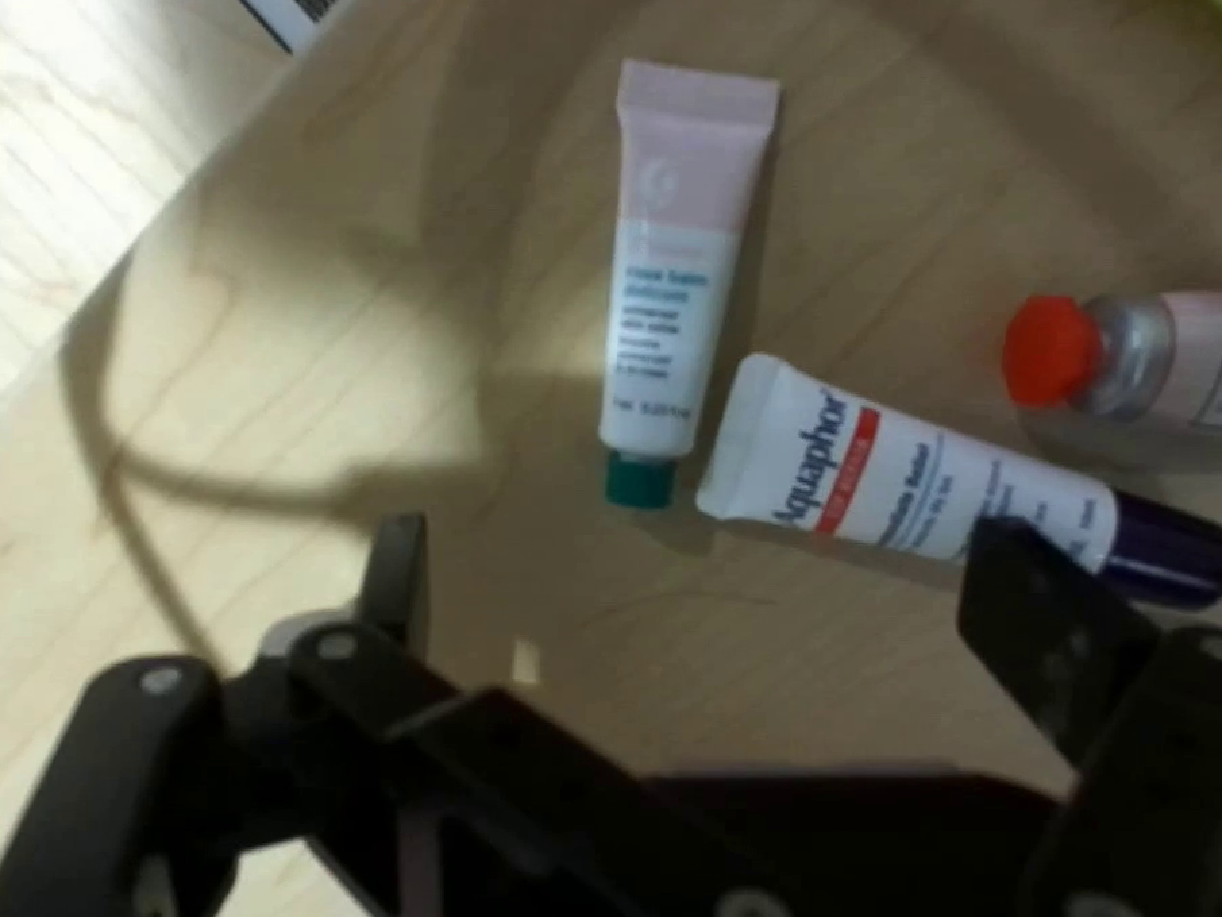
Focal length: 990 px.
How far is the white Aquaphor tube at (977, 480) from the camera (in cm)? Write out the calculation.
True size ≈ 8.5 cm
Opposite edges: (720, 432), (1221, 527)
Apparent size = √((1221 − 720)² + (527 − 432)²) = 510 px
Distance = focal length × true size ÷ apparent size = 990 × 8.5 ÷ 510 = 16.5 cm
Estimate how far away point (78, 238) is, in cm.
24.3
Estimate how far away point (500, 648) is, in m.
0.186
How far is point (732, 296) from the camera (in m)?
0.164
